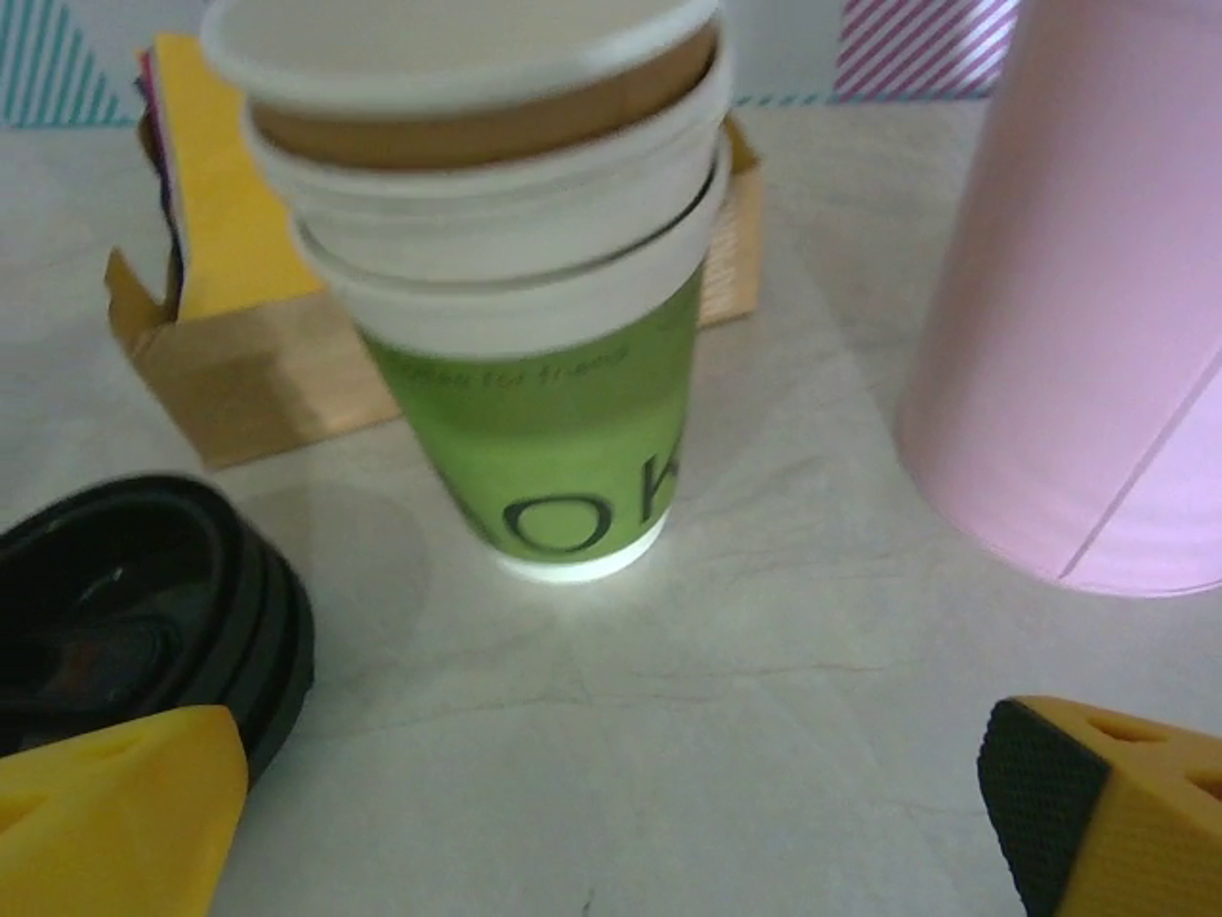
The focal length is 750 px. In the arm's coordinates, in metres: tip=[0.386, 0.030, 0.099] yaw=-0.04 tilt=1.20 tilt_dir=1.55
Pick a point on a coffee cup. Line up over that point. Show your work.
Coffee cup: pixel (550, 421)
Spot straight below the gripper: (643, 909)
Offset right in the picture ≈ -0.012 m
Offset up in the picture ≈ 0.072 m
Picture right, in the arm's axes = (cos(yaw), sin(yaw)) = (cos(-0.04), sin(-0.04)) = (0.999, -0.040)
Picture up, in the arm's axes = (-sin(yaw), cos(yaw)) = (0.040, 0.999)
Move = offset right × picture right + offset up × picture up = -0.012 × (0.999, -0.040) + 0.072 × (0.040, 0.999) = (-0.009, 0.072) m
Goal = tip + move = (0.386, 0.030) + (-0.009, 0.072) = (0.377, 0.102) m
Length of the move = √((-0.009)² + 0.072²) = 0.073 m
Lined up before moving (within 0.02 m)? 0.073 ≥ 0.02, so no
